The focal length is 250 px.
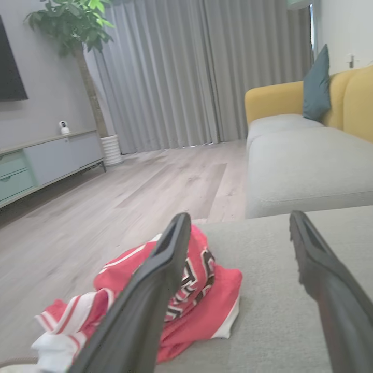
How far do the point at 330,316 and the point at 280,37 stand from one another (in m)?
3.95

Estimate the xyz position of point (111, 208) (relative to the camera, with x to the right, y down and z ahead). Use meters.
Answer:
(-0.518, 0.159, 1.932)

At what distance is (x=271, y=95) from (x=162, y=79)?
69.07 inches

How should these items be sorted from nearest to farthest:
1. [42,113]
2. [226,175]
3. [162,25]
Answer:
[226,175] < [42,113] < [162,25]

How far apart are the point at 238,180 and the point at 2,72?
2197mm

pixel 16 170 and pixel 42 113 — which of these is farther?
pixel 42 113

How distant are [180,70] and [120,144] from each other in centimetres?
146.6

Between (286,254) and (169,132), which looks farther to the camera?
(169,132)

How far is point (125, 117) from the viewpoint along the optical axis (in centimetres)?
412.4

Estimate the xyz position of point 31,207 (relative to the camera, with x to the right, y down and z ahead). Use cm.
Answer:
(-126.6, 18.4, 236.4)

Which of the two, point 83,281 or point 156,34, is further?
point 156,34

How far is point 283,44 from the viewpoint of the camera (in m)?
3.25

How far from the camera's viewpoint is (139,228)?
4.901 ft

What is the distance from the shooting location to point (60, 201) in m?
2.38

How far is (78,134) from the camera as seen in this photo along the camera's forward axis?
283.2cm

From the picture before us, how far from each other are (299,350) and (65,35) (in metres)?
3.62

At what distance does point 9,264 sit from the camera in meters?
1.43

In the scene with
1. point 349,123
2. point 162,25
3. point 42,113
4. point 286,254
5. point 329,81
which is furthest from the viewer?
point 162,25

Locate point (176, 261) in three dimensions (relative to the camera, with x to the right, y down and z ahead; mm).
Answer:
(-3, 24, 83)

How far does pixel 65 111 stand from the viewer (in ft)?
10.64

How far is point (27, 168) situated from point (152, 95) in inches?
86.47

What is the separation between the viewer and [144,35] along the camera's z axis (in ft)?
12.11

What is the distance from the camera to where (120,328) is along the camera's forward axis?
0.06 m
